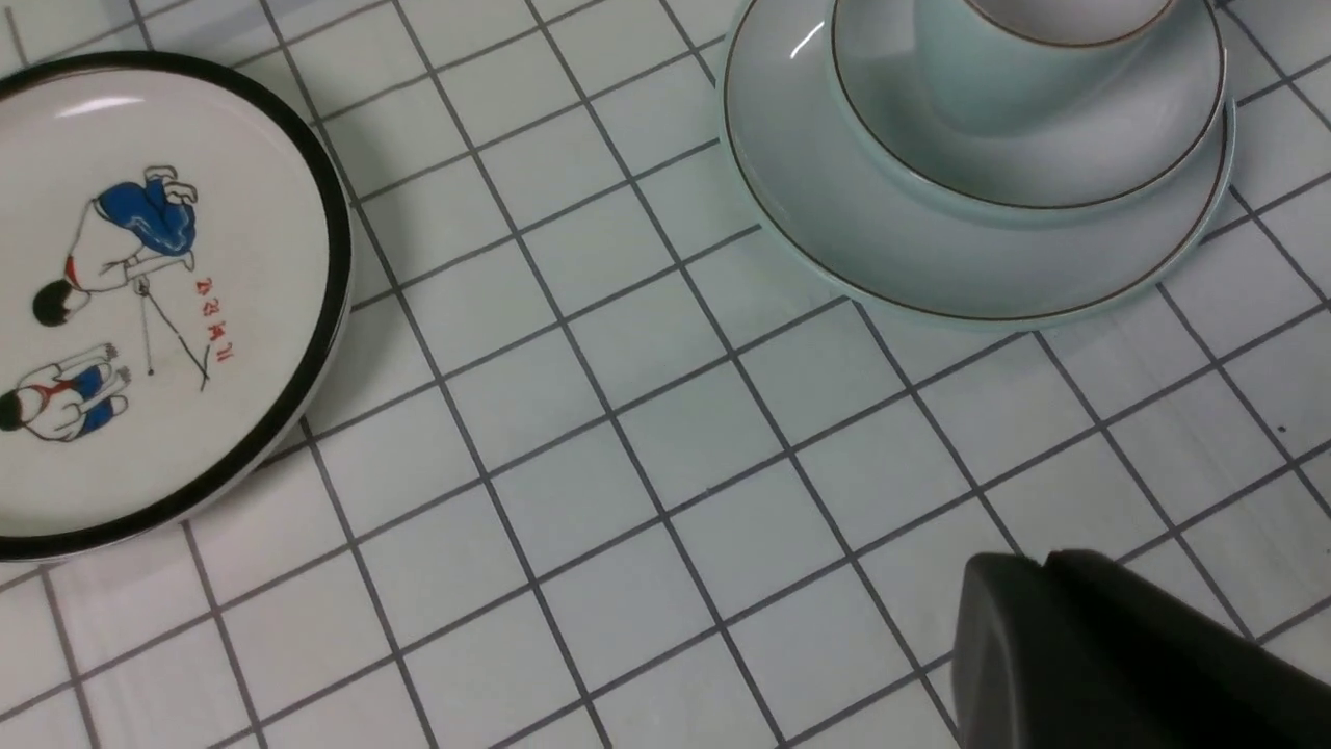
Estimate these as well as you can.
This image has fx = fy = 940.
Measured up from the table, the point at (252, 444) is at 1 inch.
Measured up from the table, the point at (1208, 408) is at 0 inches.
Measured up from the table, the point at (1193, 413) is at 0 inches.
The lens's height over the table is 12 inches.
